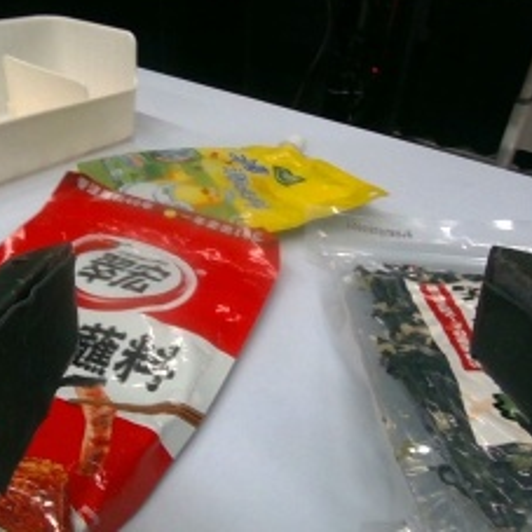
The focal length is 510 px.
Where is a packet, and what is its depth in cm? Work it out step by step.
Pixel: (261, 186)
Endpoints: (126, 194), (370, 183)
Size in the image = sqrt((370 - 126)**2 + (194 - 183)**2) = 244 px
Real size ~ 17.6 cm
Distance from the camera = focal length * real size / size in the image = 510 * 17.6 / 244 = 36.8 cm
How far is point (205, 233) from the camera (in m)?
0.315
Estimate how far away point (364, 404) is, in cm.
22.8
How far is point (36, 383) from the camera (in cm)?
7.8
